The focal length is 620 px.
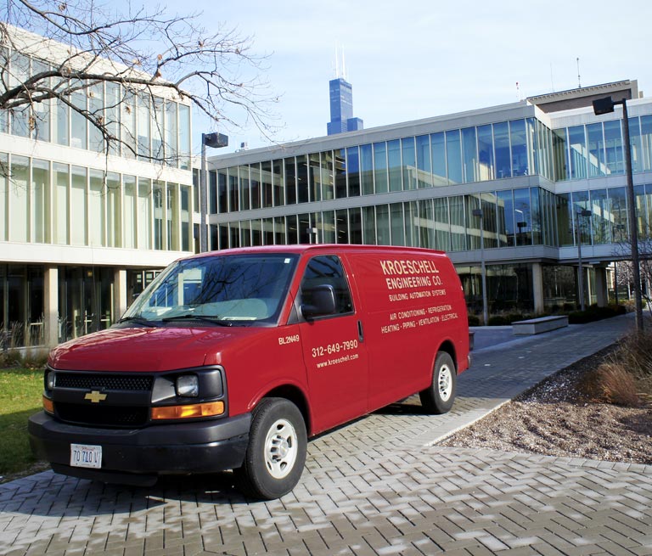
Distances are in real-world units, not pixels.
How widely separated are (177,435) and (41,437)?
129cm

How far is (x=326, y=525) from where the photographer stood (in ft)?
14.8

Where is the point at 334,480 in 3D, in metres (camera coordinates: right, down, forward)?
(0.07, 1.83, 5.61)

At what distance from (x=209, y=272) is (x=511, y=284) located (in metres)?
35.7

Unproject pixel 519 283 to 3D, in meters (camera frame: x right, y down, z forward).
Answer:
(12.27, 0.38, 39.22)

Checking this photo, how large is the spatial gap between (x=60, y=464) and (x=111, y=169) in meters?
25.9

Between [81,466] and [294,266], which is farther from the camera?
[294,266]

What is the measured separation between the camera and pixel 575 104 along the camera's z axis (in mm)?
75938

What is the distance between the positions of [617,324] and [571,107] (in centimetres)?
5574

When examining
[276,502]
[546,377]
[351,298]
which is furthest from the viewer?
[546,377]

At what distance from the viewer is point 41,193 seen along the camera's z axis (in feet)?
85.5

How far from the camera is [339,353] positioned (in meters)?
6.04

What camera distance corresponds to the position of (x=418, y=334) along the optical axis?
305 inches

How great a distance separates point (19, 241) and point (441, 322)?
21.7 m

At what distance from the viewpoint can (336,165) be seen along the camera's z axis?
44531 mm

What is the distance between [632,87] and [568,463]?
265ft

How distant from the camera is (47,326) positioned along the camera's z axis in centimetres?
1964

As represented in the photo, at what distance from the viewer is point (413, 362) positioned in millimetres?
7578

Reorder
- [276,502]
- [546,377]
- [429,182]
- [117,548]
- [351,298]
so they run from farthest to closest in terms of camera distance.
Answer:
[429,182], [546,377], [351,298], [276,502], [117,548]

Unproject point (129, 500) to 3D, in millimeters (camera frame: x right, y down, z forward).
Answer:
(-1681, 1903, 5305)

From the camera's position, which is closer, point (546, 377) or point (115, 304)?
point (546, 377)

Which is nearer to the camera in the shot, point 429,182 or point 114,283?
point 114,283

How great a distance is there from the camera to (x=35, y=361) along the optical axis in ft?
50.9
